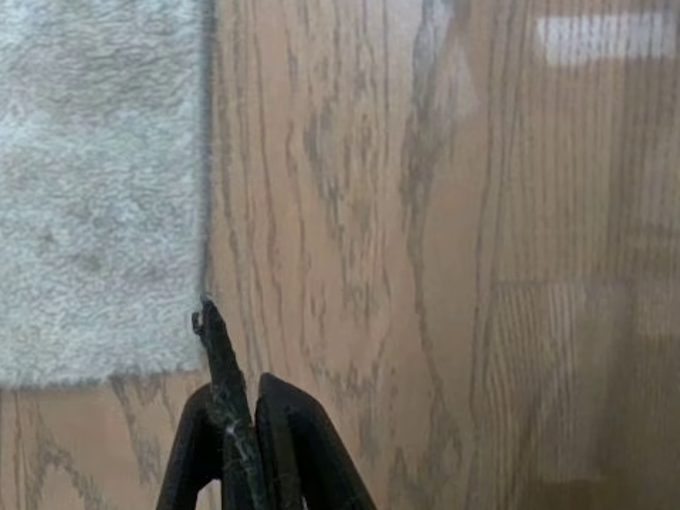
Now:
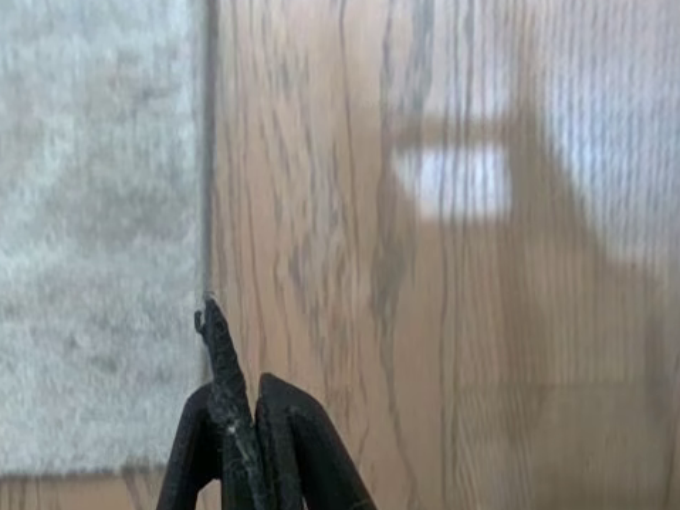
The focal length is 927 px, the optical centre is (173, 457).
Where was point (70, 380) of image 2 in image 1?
[47, 280]
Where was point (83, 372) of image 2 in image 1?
[61, 272]
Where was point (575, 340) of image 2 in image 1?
[636, 228]
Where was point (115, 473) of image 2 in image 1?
[102, 383]
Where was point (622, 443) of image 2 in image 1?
[677, 346]
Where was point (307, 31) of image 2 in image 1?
out of view
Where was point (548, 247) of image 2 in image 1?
[616, 117]
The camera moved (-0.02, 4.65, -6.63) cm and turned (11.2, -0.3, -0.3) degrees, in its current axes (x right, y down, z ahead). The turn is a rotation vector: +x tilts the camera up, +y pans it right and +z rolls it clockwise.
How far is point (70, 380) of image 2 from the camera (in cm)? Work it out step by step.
Match in image 1: (47, 280)
Lens distortion: small
Without the rotation = (47, 280) rotated by (-11.2, 0.3, 0.3) degrees = (55, 463)
Disparity in y = 463 − 380 = 83 px
Pixels from centre = 463 − 457 = 6 px
Depth = (focal length × move down − pixels from centre × move ahead) ÷ disparity = (927 × 4.65 − 6 × (-6.63)) ÷ 83 = (4310.55 − (-39.78)) ÷ 83 = 4350.33 ÷ 83 = 52.4 cm
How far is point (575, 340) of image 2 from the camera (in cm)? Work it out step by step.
Match in image 1: (636, 228)
Lens distortion: small
Without the rotation = (636, 228) rotated by (-11.2, 0.3, 0.3) degrees = (630, 416)
Disparity in y = 416 − 340 = 76 px
Pixels from centre = 416 − 457 = -41 px
Depth = (focal length × move down − pixels from centre × move ahead) ÷ disparity = (927 × 4.65 − (-41) × (-6.63)) ÷ 76 = (4310.55 − 271.83) ÷ 76 = 4038.72 ÷ 76 = 53.1 cm
